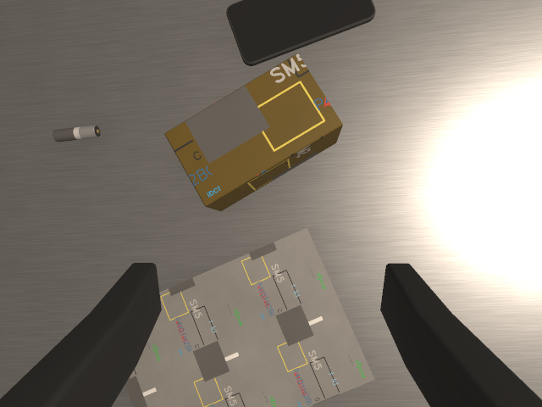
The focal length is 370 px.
the book at pixel <251, 336> distance from viewpoint ... 393 mm
depth reading for the phone at pixel <291, 24> ... 420 mm
closest between the battery at pixel <76, 133> and the box at pixel <255, 134> ... The box
3D dist the spot at <182, 61> to the box at pixel <255, 134> ... 161 mm
distance camera to the spot at <356, 282> ... 398 mm
estimated depth of the spot at <237, 120> ... 352 mm
sensor-to-spot at <531, 108> distance ... 399 mm
